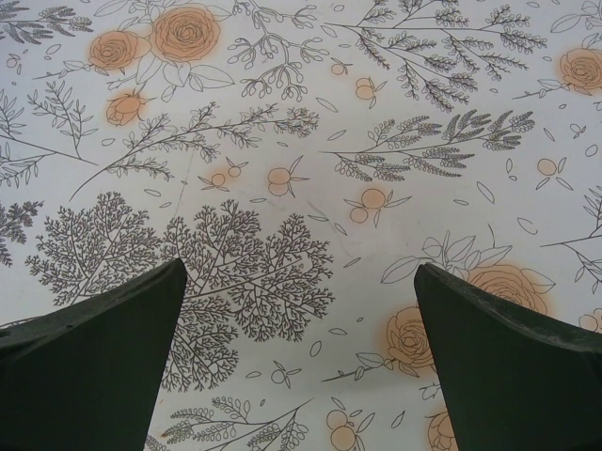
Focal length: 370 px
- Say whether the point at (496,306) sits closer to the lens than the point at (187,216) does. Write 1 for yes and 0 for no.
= 1
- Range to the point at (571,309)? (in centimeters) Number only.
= 16.6
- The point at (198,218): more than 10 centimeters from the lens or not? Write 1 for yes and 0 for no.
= 1
